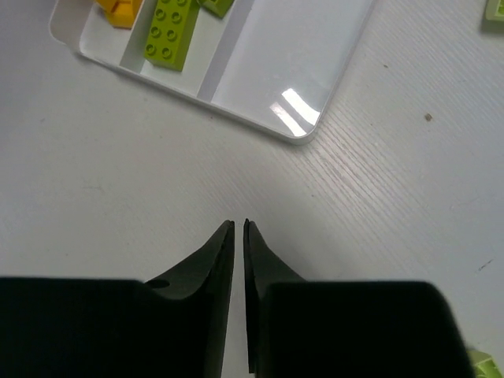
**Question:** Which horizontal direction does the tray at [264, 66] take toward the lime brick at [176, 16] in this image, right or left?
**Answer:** left

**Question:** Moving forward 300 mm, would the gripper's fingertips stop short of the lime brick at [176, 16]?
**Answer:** no

